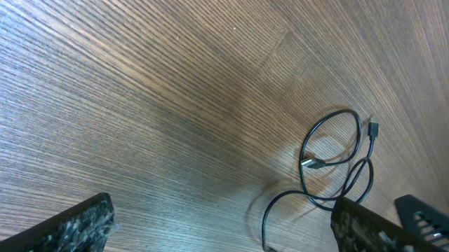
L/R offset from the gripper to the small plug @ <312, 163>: Right 9.7 cm
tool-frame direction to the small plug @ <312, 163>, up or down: Down
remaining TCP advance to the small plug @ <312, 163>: 13.6 cm
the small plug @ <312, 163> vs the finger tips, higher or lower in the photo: Higher
